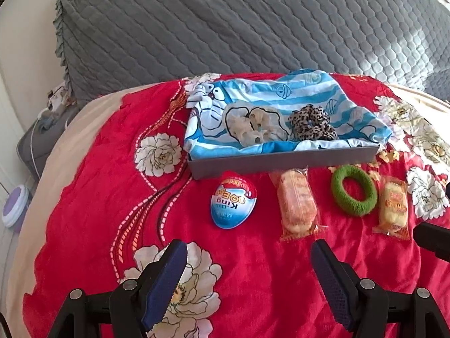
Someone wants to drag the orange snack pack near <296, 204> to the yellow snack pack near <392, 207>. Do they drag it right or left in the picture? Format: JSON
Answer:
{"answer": "right"}
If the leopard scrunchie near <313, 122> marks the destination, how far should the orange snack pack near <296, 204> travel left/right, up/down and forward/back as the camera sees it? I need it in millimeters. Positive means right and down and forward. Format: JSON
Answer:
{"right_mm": 53, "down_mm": -131, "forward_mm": 91}
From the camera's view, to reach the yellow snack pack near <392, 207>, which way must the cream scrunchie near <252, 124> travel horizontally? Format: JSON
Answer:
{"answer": "right"}
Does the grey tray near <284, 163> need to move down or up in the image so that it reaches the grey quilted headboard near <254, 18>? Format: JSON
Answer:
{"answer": "up"}
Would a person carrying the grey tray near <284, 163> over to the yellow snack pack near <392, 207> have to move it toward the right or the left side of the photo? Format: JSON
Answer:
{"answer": "right"}
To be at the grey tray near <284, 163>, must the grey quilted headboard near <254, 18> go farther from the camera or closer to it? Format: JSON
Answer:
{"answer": "closer"}
